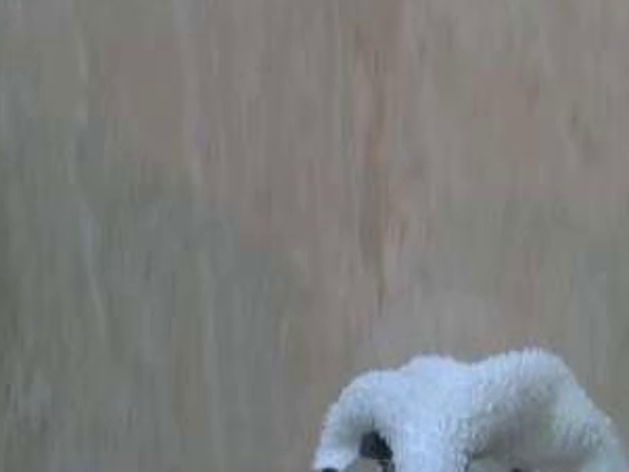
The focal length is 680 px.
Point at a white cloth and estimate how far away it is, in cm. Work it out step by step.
Pixel: (519, 410)
Edges: (320, 439), (615, 436)
Size in pixels = sqrt((615 - 320)**2 + (439 - 436)**2) = 295 px
True size ~ 8.8 cm
Depth = focal length * true size / size in pixels = 680 * 8.8 / 295 = 20.3 cm
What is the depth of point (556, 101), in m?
0.256
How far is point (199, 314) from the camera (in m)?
0.271
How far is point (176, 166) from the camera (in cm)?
26.9
